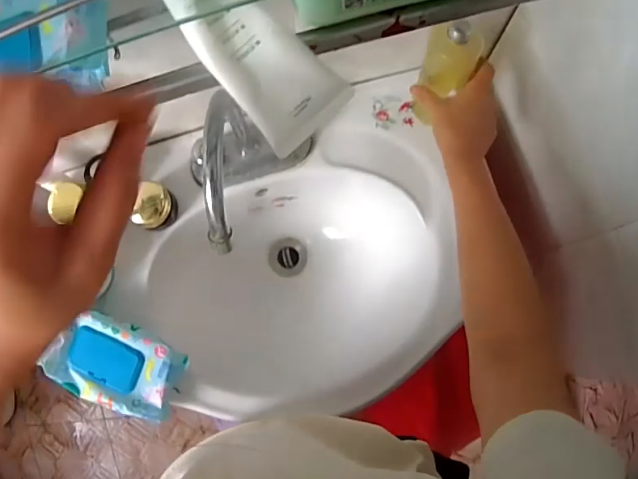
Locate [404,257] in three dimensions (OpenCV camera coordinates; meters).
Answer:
(0.115, 0.026, 0.662)

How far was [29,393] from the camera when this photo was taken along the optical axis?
1.375 meters

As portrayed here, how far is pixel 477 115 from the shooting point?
51.1 cm

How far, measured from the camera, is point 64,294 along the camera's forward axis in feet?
0.543

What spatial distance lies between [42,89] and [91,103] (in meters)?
0.017

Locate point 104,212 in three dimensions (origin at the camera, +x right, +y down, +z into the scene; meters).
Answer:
(-0.074, -0.008, 0.160)

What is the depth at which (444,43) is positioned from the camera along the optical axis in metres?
0.502

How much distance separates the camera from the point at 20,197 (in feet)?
0.424

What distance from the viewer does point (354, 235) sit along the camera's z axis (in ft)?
2.253

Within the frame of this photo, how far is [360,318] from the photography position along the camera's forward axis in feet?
2.193

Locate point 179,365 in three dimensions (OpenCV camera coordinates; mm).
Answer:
(-173, 165, 607)

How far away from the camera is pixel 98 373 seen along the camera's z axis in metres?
0.586

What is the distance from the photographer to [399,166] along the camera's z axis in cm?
66.2
